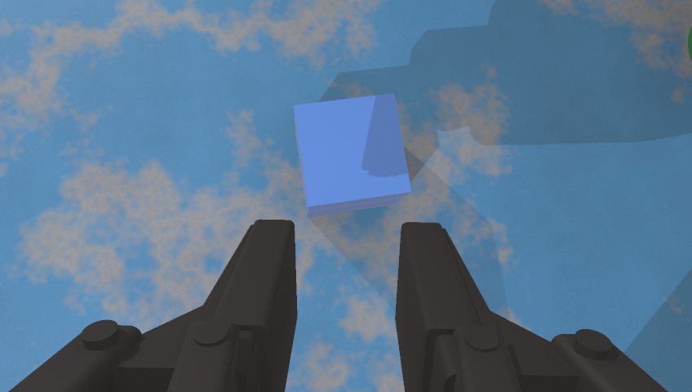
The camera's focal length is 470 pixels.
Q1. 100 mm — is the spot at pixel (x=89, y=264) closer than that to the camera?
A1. no

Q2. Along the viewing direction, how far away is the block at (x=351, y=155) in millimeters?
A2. Approximately 184 mm.

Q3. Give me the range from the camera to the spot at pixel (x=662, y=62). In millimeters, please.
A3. I'd estimate 248 mm.

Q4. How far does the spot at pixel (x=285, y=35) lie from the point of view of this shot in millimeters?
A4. 232 mm or so.

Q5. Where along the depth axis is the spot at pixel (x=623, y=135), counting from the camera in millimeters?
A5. Looks like 240 mm.

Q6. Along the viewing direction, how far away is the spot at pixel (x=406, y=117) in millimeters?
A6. Estimated at 231 mm.

